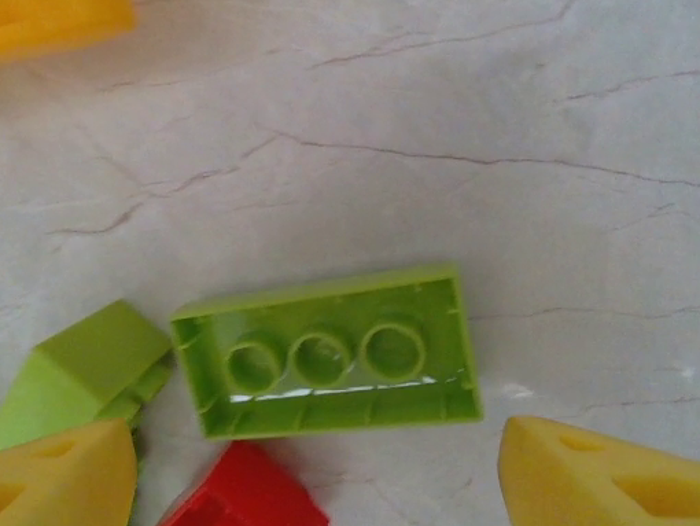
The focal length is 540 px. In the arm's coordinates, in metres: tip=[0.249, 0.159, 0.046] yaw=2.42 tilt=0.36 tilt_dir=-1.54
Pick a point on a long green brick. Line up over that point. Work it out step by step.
Long green brick: at (328, 356)
Going straight down, the gripper lands at: (343, 383)
Offset right in the image ~ -0.004 m
Offset up in the image ~ 0.006 m
Image right, in the arm's axes = (cos(yaw), sin(yaw)) = (cos(2.42), sin(2.42)) = (-0.751, 0.661)
Image up, in the arm's axes = (-sin(yaw), cos(yaw)) = (-0.661, -0.751)
Move = offset right * image right + offset up * image up = -0.004 * (-0.751, 0.661) + 0.006 * (-0.661, -0.751) = (-0.001, -0.007) m
Goal = tip + move = (0.249, 0.159) + (-0.001, -0.007) = (0.248, 0.152) m
Length of the move = sqrt((-0.001)**2 + (-0.007)**2) = 0.007 m
Already lined up (within 0.02 m)? 0.007 < 0.02, so yes
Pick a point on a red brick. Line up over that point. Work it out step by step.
Red brick: at (234, 515)
Going straight down, the gripper lands at: (343, 383)
Offset right in the image ~ -0.023 m
Offset up in the image ~ -0.030 m
Image right, in the arm's axes = (cos(yaw), sin(yaw)) = (cos(2.42), sin(2.42)) = (-0.751, 0.661)
Image up, in the arm's axes = (-sin(yaw), cos(yaw)) = (-0.661, -0.751)
Move = offset right * image right + offset up * image up = -0.023 * (-0.751, 0.661) + (-0.030) * (-0.661, -0.751) = (0.037, 0.007) m
Goal = tip + move = (0.249, 0.159) + (0.037, 0.007) = (0.286, 0.166) m
Length of the move = sqrt(0.037**2 + 0.007**2) = 0.038 m
Already lined up (within 0.02 m)? 0.038 >= 0.02, so no
